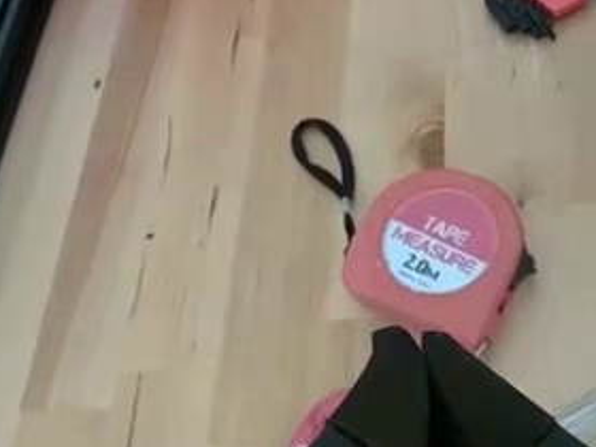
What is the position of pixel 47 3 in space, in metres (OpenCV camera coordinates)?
(-0.141, -0.126, 0.413)

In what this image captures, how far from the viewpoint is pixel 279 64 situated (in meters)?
0.329

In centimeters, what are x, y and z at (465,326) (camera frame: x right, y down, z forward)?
(5.5, 3.4, 21.9)

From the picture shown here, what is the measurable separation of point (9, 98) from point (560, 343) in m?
0.309

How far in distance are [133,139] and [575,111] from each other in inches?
8.00

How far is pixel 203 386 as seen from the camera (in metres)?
0.266

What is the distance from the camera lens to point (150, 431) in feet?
0.871

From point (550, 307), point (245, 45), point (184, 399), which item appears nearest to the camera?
point (550, 307)

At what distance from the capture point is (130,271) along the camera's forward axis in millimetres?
305

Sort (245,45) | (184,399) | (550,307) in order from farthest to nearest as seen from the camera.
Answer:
(245,45) > (184,399) > (550,307)

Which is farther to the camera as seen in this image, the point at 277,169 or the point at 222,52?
the point at 222,52

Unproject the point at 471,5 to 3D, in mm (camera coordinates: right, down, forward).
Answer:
(78, -97, 304)

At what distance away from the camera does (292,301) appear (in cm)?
26.9

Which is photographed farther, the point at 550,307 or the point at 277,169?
the point at 277,169

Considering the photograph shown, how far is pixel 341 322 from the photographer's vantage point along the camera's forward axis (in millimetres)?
257

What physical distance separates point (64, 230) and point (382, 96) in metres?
0.158

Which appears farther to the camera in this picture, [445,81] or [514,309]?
[445,81]

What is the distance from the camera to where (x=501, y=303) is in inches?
8.89

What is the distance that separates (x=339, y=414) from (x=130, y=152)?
280 millimetres

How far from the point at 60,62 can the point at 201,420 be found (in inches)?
8.84

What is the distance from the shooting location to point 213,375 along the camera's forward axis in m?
0.266

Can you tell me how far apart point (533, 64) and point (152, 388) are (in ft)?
0.660

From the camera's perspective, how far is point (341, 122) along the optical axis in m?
0.300
